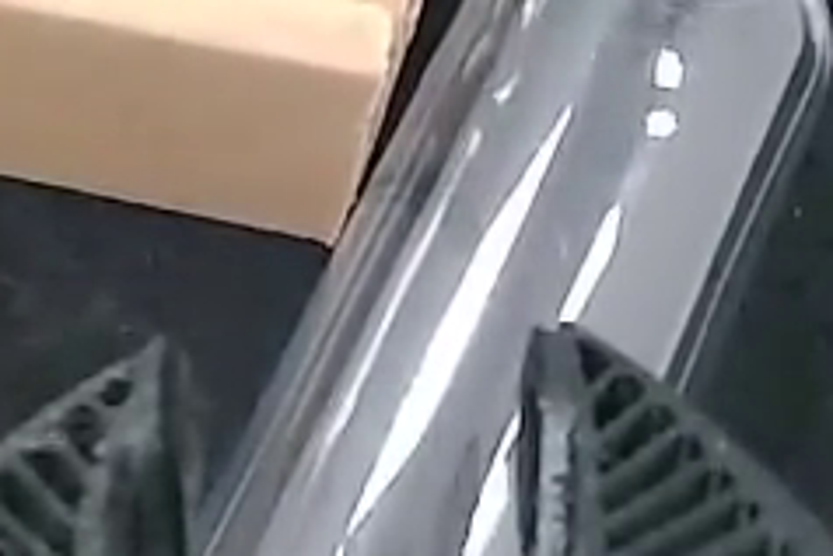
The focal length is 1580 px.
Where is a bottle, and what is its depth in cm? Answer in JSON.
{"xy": [586, 166], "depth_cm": 16.0}
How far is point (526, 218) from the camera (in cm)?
15.9
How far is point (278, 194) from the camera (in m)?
0.175
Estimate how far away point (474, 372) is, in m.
0.153
